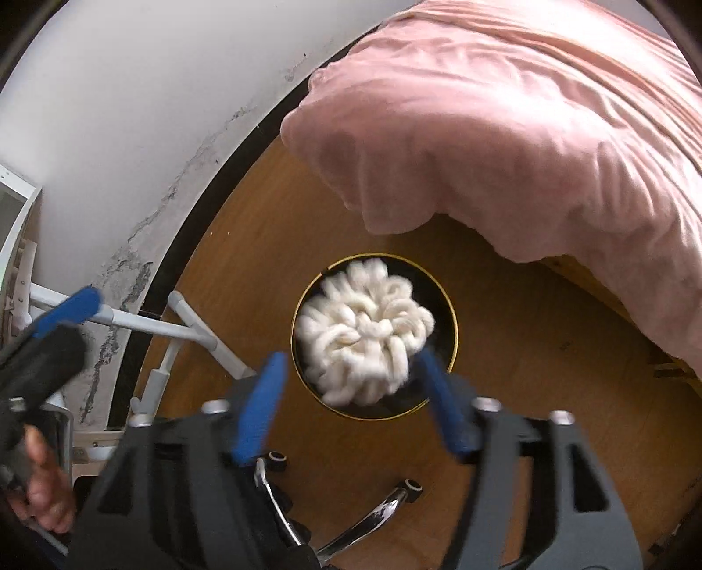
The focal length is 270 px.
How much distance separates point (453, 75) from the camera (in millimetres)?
230

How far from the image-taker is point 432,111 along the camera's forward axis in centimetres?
21.6

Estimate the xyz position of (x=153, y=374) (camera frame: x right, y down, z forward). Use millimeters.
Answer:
(-610, 267, 623)

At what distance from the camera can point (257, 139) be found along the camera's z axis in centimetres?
86.4

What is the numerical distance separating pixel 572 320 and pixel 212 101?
4.016 ft

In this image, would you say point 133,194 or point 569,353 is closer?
point 569,353

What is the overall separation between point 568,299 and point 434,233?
1.281 ft

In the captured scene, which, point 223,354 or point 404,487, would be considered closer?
point 404,487

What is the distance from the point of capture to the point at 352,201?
17.15 inches

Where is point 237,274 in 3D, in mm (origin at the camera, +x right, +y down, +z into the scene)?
(-358, -41, 773)

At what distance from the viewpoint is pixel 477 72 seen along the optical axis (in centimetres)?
24.6

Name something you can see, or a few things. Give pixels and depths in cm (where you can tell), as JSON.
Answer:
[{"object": "white metal rack", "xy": [193, 333], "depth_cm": 65.8}, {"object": "white curly foam wad", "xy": [362, 333]}, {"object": "pink cover", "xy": [527, 123], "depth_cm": 18.3}]

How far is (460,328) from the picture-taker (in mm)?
569

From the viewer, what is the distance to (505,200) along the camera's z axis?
0.249 m

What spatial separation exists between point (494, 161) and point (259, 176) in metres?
0.858

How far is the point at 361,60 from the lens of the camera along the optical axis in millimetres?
293

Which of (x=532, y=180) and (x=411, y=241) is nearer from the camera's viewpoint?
(x=532, y=180)

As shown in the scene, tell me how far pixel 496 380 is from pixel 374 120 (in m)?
0.555
